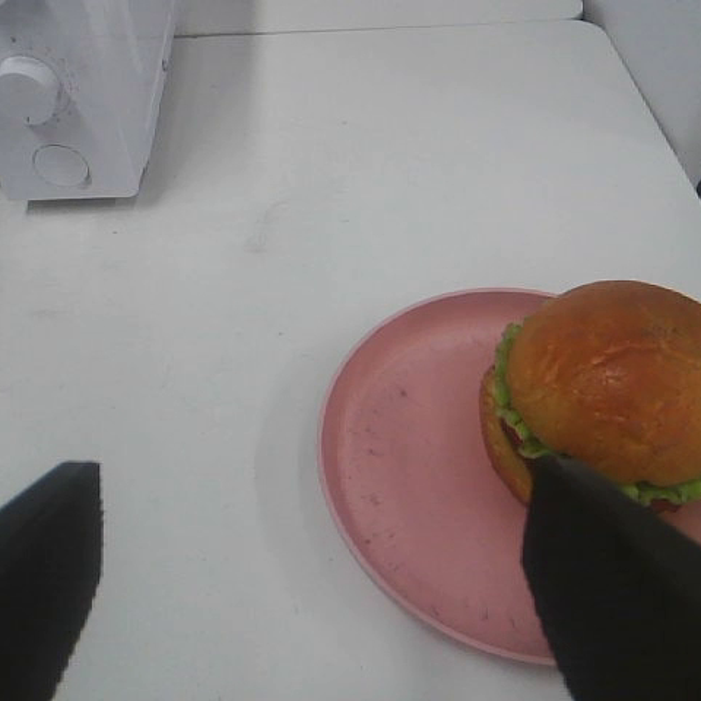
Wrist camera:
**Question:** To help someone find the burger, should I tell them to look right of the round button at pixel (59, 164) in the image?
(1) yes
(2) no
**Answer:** 1

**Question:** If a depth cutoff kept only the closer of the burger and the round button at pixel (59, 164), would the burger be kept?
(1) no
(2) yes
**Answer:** 2

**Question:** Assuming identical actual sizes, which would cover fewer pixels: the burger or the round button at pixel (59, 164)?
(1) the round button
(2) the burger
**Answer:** 1

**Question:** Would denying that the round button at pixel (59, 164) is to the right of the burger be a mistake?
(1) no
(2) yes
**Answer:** 1

